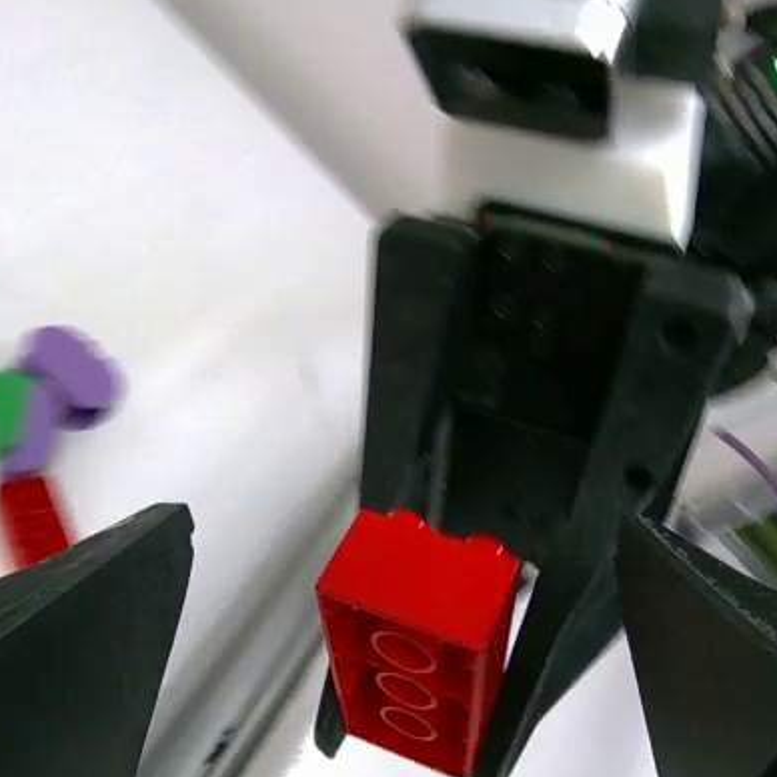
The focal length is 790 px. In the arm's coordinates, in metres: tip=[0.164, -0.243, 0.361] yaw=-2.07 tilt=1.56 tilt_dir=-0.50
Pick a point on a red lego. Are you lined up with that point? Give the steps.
Red lego: at (415, 601)
Going straight down, the gripper lands at: (398, 527)
Gap right in the picture ~ 0.001 m
Gap up in the picture ~ -0.017 m
Picture right, in the arm's axes = (cos(yaw), sin(yaw)) = (cos(-2.07), sin(-2.07)) = (-0.479, -0.878)
Picture up, in the arm's axes = (-sin(yaw), cos(yaw)) = (0.878, -0.479)
Move = gap right * picture right + gap up * picture up = 0.001 * (-0.479, -0.878) + (-0.017) * (0.878, -0.479) = (-0.015, 0.007) m
Target = tip + move = (0.164, -0.243) + (-0.015, 0.007) = (0.149, -0.236) m
Length of the move = sqrt((-0.015)**2 + 0.007**2) = 0.017 m
Lined up (within 0.02 m)? 0.017 < 0.02, so yes
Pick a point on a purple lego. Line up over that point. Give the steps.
Purple lego: at (63, 357)
Going straight down, the gripper lands at: (398, 527)
Gap right in the picture ~ -0.048 m
Gap up in the picture ~ 0.260 m
Picture right, in the arm's axes = (cos(yaw), sin(yaw)) = (cos(-2.07), sin(-2.07)) = (-0.479, -0.878)
Picture up, in the arm's axes = (-sin(yaw), cos(yaw)) = (0.878, -0.479)
Move = gap right * picture right + gap up * picture up = -0.048 * (-0.479, -0.878) + 0.260 * (0.878, -0.479) = (0.251, -0.082) m
Target = tip + move = (0.164, -0.243) + (0.251, -0.082) = (0.415, -0.325) m
Length of the move = sqrt(0.251**2 + (-0.082)**2) = 0.264 m
Lined up before the move (within 0.02 m)? 0.264 >= 0.02, so no
